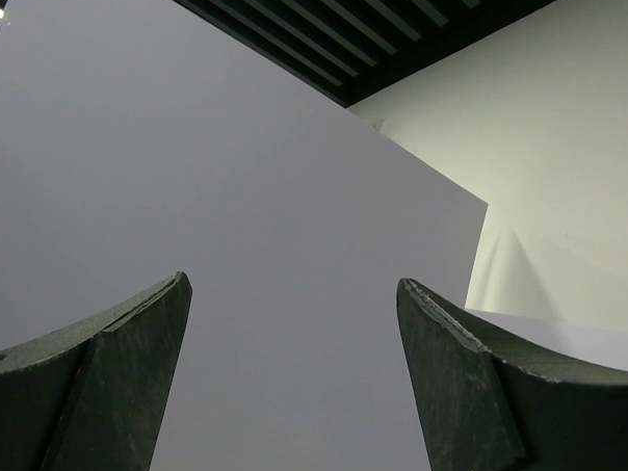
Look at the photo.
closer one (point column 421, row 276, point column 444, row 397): point column 444, row 397
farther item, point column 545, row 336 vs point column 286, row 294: point column 545, row 336
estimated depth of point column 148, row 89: 75.4 centimeters
